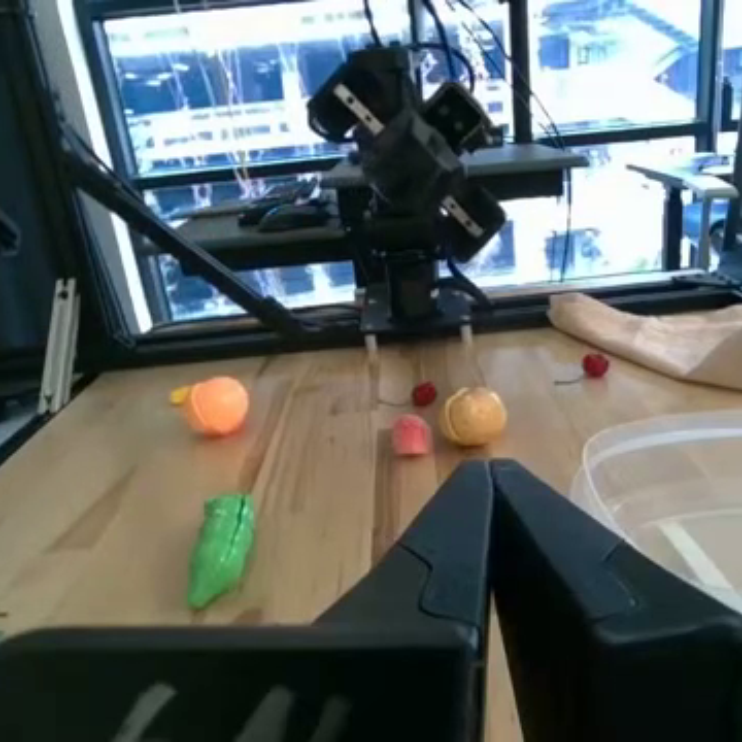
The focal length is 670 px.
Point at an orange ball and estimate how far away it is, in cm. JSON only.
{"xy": [219, 398], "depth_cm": 55.9}
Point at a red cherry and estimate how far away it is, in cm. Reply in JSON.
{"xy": [425, 390], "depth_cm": 61.6}
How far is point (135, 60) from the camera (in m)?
3.013
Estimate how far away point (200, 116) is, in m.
3.106
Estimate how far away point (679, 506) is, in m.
0.431
